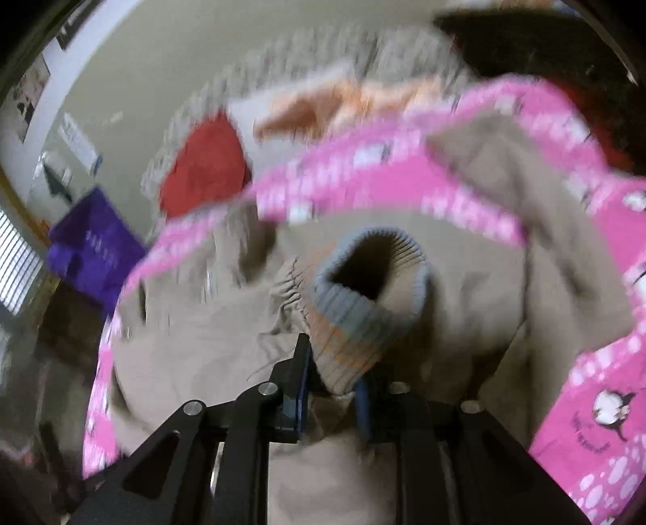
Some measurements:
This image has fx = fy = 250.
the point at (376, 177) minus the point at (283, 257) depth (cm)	3.1
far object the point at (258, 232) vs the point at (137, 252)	point at (137, 252)
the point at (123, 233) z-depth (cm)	52.2
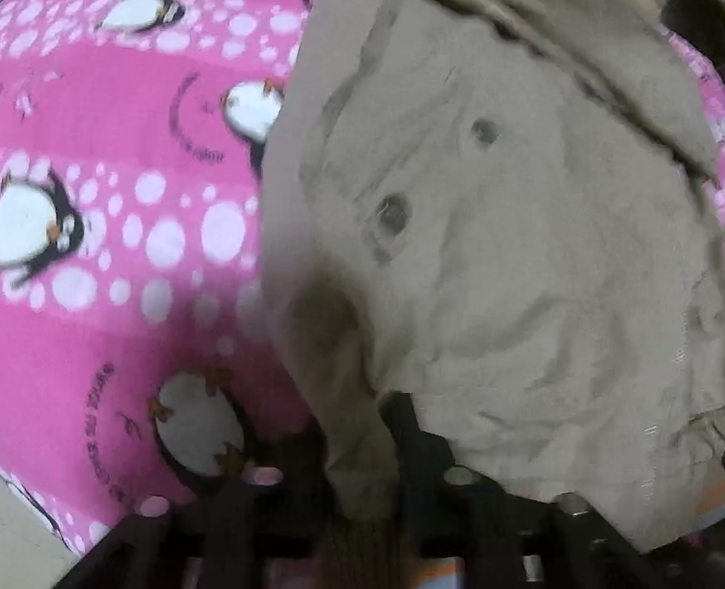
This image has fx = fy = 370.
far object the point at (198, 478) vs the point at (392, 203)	point at (392, 203)
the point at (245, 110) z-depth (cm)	15.2
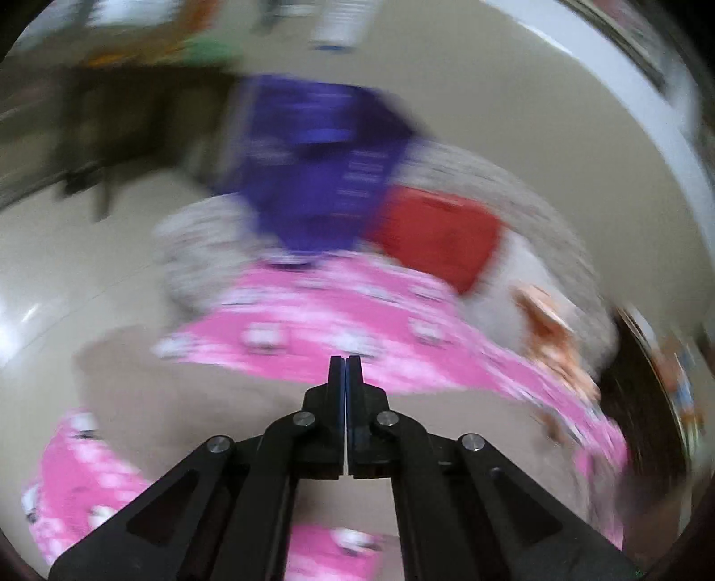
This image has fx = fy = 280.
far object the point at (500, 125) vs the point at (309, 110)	point at (500, 125)
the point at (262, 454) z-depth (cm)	6.1
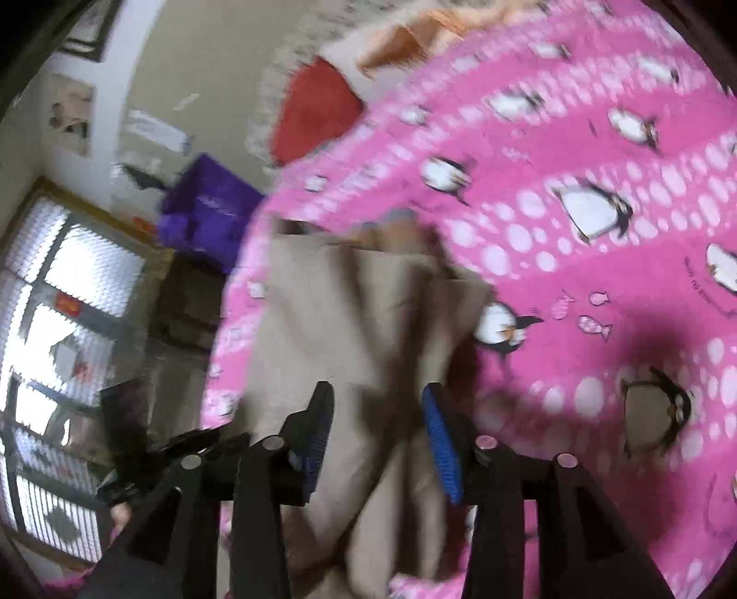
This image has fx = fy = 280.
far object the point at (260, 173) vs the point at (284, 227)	point at (260, 173)
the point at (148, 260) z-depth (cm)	198.5
